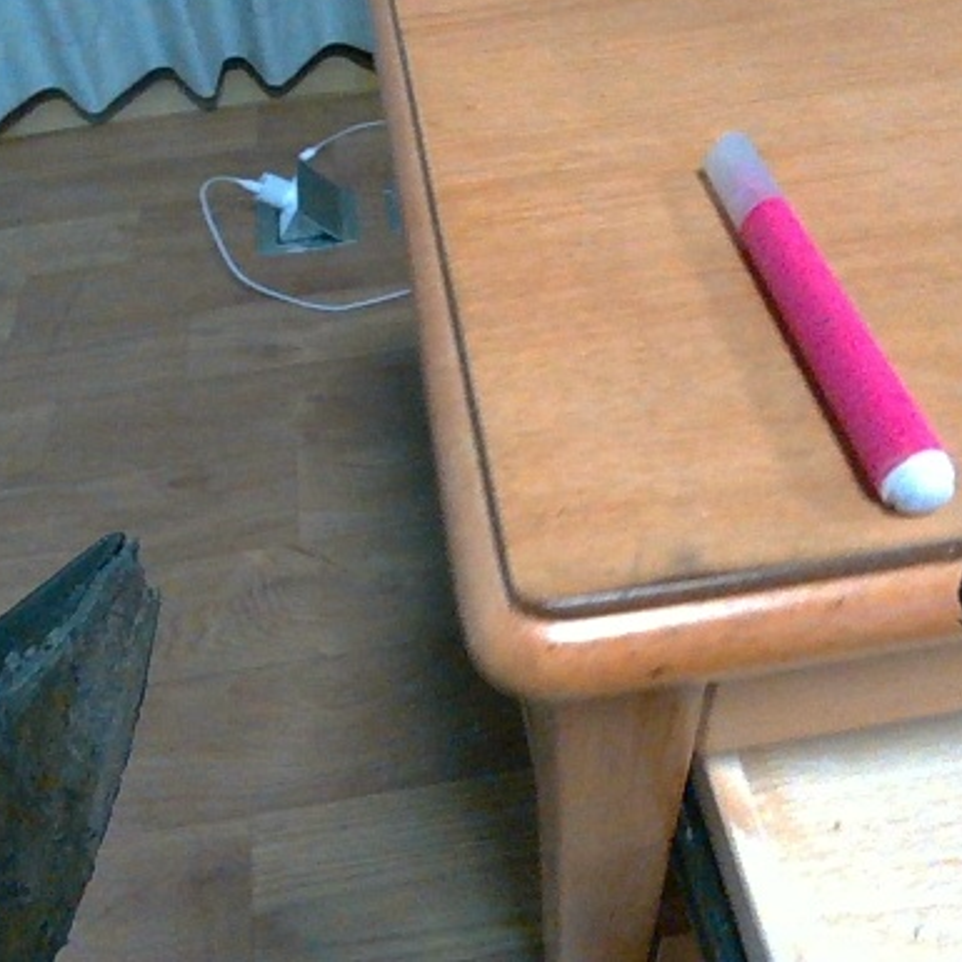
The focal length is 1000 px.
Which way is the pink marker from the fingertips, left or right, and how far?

8.3 cm right.

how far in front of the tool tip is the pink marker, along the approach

Around 13.6 cm.

